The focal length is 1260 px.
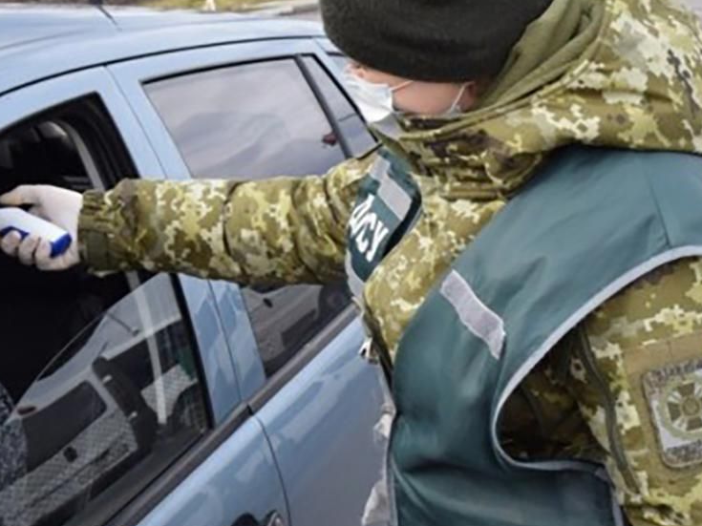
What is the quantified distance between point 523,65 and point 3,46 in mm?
860

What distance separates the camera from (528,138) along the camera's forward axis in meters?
1.43

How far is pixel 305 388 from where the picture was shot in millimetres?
2247

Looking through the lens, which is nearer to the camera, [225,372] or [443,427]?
[443,427]

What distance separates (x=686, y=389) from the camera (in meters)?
1.37

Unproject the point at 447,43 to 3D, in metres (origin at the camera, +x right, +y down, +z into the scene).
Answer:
(0.12, -0.26, 1.50)

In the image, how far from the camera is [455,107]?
1.60m

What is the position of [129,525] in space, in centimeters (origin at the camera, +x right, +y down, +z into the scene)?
(-31, 36, 175)

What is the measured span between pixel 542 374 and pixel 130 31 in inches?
45.2

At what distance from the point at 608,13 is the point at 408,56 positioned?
24cm

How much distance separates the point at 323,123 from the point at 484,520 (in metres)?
1.51

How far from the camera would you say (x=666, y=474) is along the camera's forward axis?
1394 millimetres

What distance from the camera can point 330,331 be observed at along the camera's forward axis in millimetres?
2505

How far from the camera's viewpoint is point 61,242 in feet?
6.56

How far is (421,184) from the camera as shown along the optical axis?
1639 millimetres

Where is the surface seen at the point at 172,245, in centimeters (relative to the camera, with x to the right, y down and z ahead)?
(-29, -3, 202)

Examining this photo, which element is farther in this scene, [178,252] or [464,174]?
[178,252]

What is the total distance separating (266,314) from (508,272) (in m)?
0.94

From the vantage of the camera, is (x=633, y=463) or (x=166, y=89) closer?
(x=633, y=463)

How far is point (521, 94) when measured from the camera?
1.46 meters

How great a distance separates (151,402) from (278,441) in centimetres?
23
